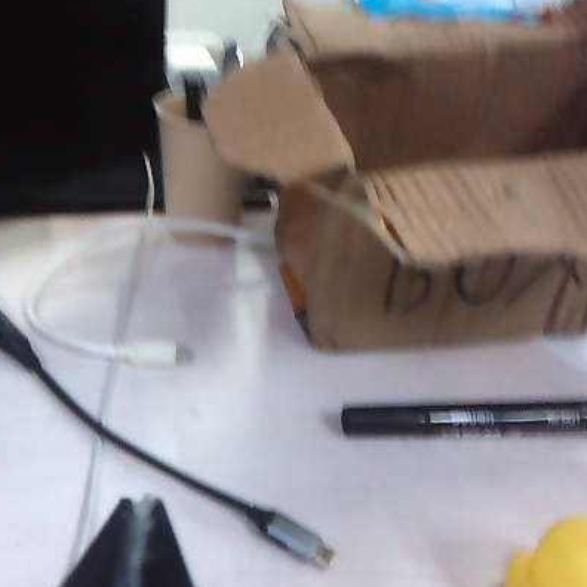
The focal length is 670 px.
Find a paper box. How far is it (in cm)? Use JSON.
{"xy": [472, 169], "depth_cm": 29.5}
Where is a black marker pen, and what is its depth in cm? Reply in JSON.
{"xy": [531, 417], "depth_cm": 32.9}
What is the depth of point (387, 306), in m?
0.36
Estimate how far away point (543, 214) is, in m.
0.28
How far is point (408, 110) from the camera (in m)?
0.40
